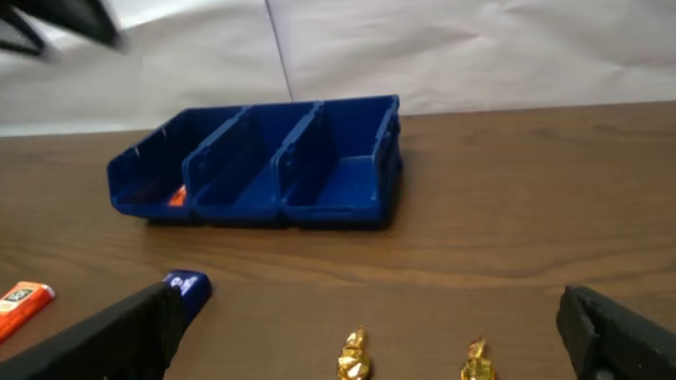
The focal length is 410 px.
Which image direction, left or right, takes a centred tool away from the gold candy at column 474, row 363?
left
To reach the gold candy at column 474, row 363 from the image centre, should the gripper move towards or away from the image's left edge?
away from
